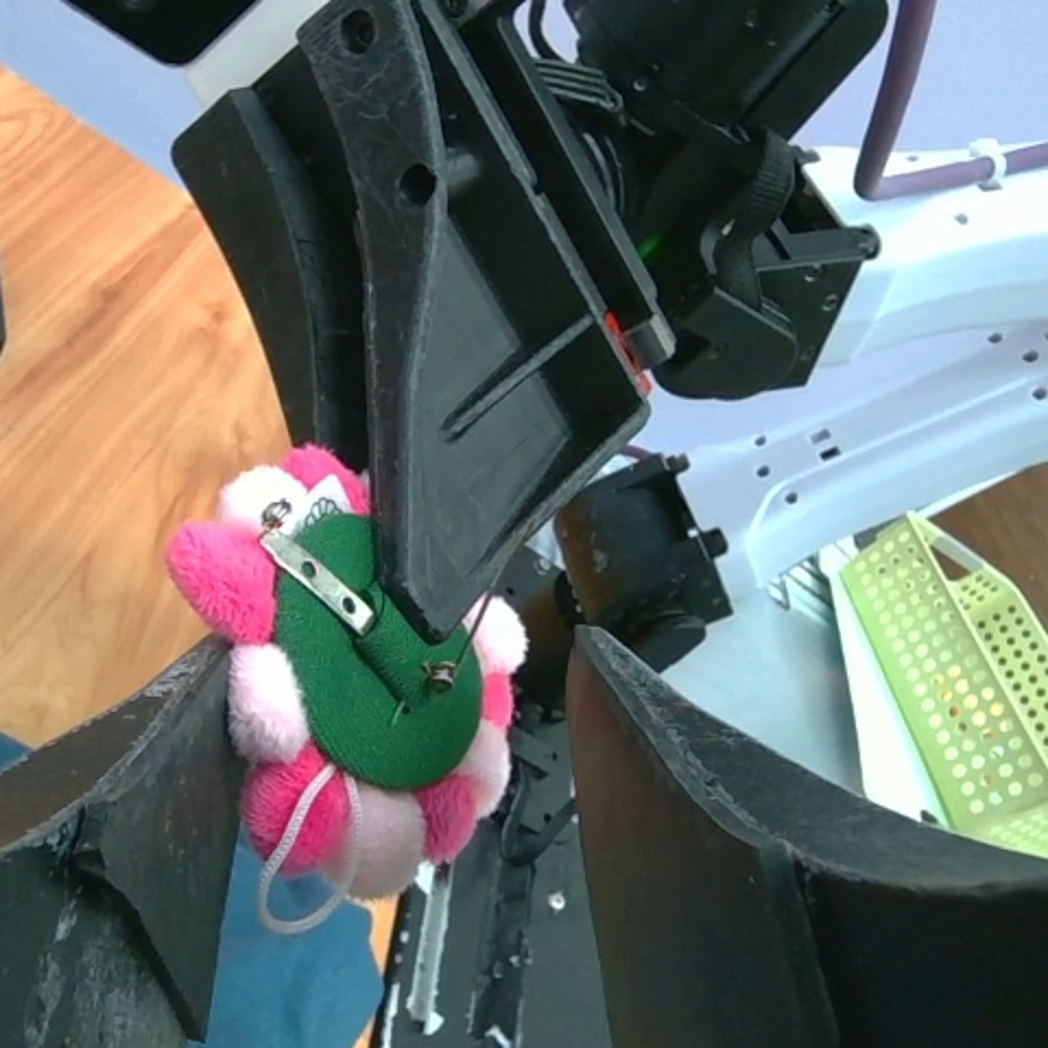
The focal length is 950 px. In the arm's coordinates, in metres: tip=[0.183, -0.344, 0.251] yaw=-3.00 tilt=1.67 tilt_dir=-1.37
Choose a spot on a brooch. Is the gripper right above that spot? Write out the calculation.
Brooch: at (365, 658)
Going straight down, the gripper lands at: (414, 643)
Gap right in the picture: about -0.010 m
Gap up in the picture: about -0.010 m
Picture right, in the arm's axes = (cos(yaw), sin(yaw)) = (cos(-3.00), sin(-3.00)) = (-0.990, -0.141)
Picture up, in the arm's axes = (-sin(yaw), cos(yaw)) = (0.141, -0.990)
Move = gap right * picture right + gap up * picture up = -0.010 * (-0.990, -0.141) + (-0.010) * (0.141, -0.990) = (0.008, 0.011) m
Goal = tip + move = (0.183, -0.344) + (0.008, 0.011) = (0.191, -0.333) m
Distance to move = sqrt(0.008^2 + 0.011^2) = 0.014 m
Lined up (within 0.02 m)? 0.014 < 0.02, so yes
